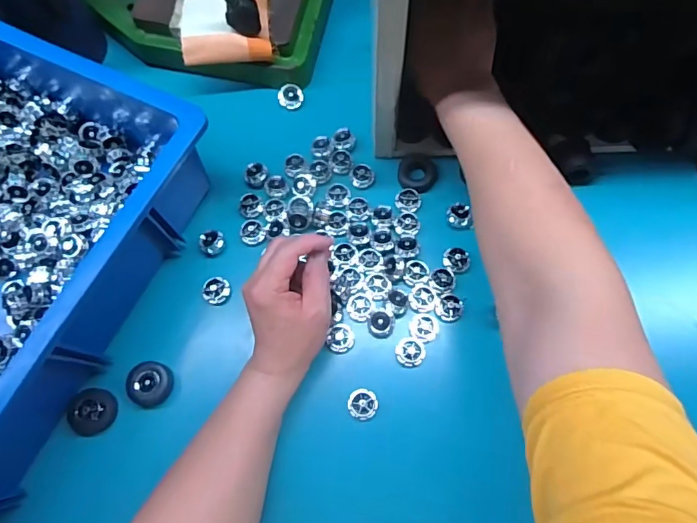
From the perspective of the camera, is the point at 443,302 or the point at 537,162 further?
the point at 443,302

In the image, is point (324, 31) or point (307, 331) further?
point (324, 31)

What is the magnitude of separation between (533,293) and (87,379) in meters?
0.395

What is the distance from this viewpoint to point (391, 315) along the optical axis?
446 mm

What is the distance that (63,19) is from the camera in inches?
18.80

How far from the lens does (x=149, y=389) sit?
438mm

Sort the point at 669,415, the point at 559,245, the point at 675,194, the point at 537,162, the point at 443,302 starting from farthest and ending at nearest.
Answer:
the point at 675,194
the point at 443,302
the point at 537,162
the point at 559,245
the point at 669,415

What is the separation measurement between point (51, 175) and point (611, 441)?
53.6 cm

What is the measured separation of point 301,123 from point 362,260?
0.579ft

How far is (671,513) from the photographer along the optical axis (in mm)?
206

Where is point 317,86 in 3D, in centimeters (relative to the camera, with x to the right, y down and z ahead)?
(-3.5, -19.9, 54.1)

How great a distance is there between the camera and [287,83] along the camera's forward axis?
529 mm

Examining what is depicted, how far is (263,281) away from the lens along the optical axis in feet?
1.230

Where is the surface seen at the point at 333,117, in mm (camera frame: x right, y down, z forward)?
(-17, -161, 535)

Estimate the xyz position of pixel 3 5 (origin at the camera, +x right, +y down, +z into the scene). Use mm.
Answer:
(-334, -249, 462)

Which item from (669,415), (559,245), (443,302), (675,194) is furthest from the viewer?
(675,194)

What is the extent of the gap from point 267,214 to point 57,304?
203 millimetres

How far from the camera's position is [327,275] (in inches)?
16.03

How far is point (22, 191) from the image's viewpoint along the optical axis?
0.471 meters

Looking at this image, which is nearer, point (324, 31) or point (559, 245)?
point (559, 245)

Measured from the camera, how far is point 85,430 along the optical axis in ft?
1.422

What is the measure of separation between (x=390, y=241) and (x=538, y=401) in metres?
0.231

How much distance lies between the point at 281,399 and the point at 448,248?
21.2cm
